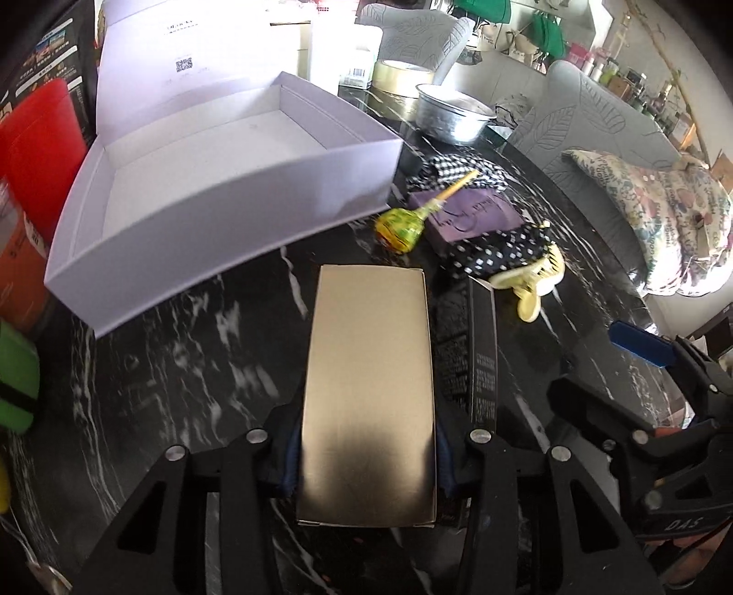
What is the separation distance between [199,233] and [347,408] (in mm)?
111

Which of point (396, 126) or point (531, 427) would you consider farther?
point (396, 126)

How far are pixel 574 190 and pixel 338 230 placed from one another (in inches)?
18.69

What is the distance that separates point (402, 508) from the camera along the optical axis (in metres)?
0.07

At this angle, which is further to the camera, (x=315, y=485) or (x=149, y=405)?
(x=149, y=405)

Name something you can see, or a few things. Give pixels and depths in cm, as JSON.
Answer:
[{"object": "gold box", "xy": [367, 389], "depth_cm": 9.1}, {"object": "open lavender box", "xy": [206, 151], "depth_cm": 20.8}]

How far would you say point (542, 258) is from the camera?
0.17 m

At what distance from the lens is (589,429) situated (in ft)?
0.24

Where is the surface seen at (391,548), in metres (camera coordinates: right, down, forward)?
(0.012, 0.109, 0.094)

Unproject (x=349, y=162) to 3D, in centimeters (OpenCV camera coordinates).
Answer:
(-0.9, -8.2, 14.1)

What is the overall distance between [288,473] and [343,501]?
0.02 m

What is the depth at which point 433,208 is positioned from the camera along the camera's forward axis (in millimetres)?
161

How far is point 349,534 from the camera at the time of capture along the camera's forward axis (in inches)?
3.77

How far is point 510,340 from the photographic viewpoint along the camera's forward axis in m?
0.16

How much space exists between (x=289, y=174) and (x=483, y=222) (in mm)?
135

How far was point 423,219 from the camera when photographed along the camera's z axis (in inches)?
7.15

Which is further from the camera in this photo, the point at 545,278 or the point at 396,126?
the point at 396,126

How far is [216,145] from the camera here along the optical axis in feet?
0.70
